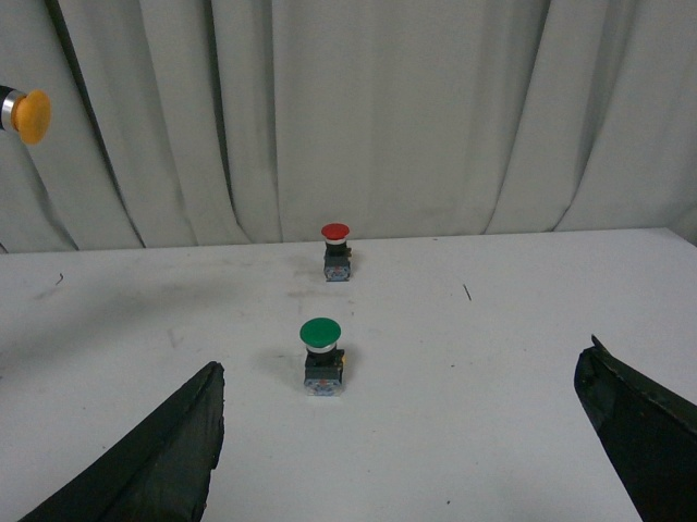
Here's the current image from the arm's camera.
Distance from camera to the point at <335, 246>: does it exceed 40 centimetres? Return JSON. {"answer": true}
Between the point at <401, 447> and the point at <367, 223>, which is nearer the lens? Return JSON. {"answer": "point at <401, 447>"}
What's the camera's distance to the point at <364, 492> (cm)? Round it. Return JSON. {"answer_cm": 34}
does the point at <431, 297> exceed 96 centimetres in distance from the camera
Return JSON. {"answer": false}
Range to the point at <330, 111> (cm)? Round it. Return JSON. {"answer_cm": 58}
